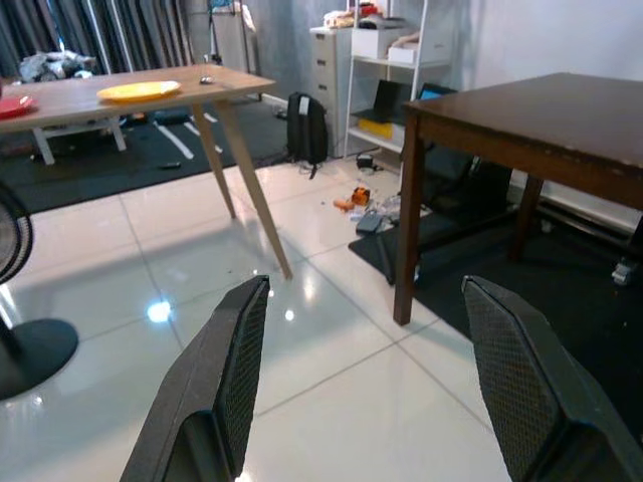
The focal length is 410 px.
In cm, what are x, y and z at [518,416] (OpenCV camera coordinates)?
(3.8, 3.5, 7.9)

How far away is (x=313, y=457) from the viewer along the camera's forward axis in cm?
86.5

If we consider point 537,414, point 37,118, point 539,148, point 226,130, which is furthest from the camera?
point 226,130

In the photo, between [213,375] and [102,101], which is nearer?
[213,375]

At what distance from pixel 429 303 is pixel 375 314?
7.08 inches

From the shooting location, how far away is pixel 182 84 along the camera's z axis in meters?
1.148

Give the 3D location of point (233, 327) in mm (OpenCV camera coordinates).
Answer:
(-19, 19, 85)

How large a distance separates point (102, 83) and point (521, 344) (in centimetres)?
141.9

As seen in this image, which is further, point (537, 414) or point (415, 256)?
point (415, 256)

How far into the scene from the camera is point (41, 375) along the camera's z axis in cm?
108.4

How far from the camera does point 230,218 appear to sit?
72.15 inches

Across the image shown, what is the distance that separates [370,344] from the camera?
3.722ft

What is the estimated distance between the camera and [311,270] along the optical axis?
145.9 cm

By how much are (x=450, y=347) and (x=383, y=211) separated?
31.71 inches

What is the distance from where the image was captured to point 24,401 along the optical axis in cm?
103.1

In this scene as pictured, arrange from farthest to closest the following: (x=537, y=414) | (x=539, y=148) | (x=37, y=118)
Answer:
(x=37, y=118)
(x=539, y=148)
(x=537, y=414)

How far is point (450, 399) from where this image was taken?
97.1 cm

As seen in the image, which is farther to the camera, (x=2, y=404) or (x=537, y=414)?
(x=2, y=404)

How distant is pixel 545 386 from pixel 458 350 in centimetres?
111.7

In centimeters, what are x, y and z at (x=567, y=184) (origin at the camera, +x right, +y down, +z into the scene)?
(39.4, -8.4, 65.1)

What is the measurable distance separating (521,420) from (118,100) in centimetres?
108.0

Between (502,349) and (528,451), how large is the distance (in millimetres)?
20

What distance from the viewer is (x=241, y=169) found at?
4.039 feet
